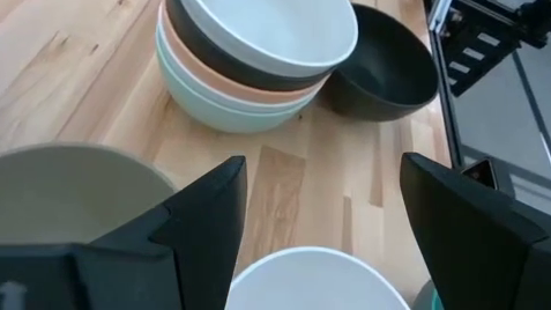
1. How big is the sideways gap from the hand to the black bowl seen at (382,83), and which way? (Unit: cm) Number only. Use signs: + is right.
10.8
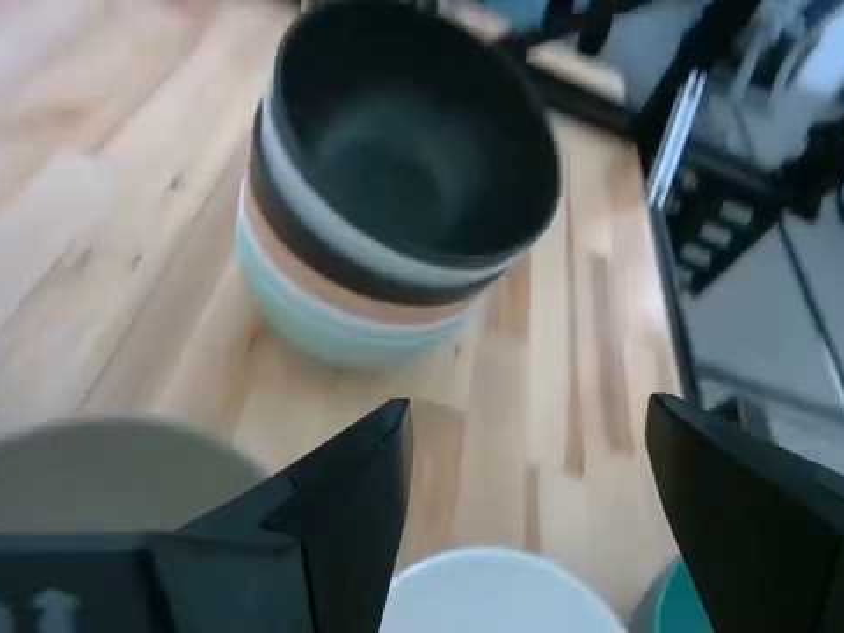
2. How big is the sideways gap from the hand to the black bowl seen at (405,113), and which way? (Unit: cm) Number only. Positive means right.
-5.3
